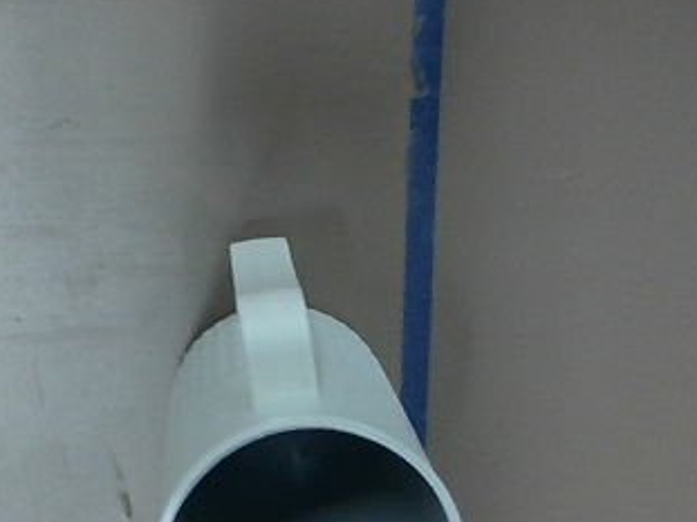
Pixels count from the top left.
[INFO] farther object (the spot at [263, 231] | the spot at [296, 350]): The spot at [263, 231]
[INFO] closest between the spot at [671, 502] and the spot at [296, 61]: The spot at [296, 61]
[INFO] range to the spot at [10, 469]: 363 mm
[INFO] the spot at [541, 90] → the spot at [10, 469] length: 225 mm
[INFO] the spot at [603, 25] depth from viewpoint: 347 mm
[INFO] the spot at [541, 90] distance from viewpoint: 351 mm
[INFO] point-to-point distance the spot at [296, 61]–the spot at [263, 231]: 59 mm
